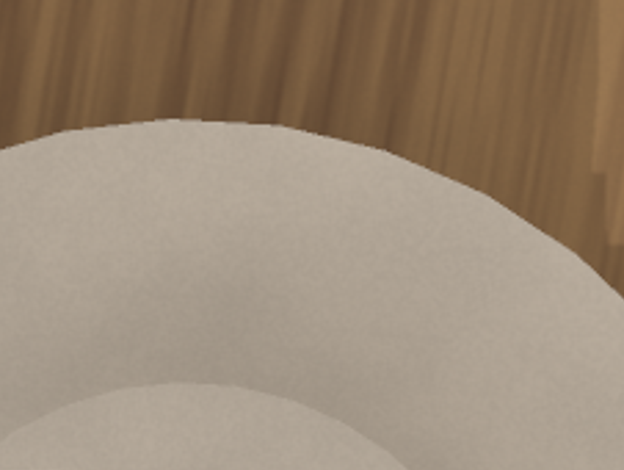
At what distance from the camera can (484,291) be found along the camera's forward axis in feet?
0.492

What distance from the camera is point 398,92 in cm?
16.2

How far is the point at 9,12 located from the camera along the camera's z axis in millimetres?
156

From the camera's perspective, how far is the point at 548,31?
165 millimetres

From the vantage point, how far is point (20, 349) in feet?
0.480

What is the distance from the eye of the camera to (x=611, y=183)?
16.5cm

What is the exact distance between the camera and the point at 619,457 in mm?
152

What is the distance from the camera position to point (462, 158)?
0.163 metres
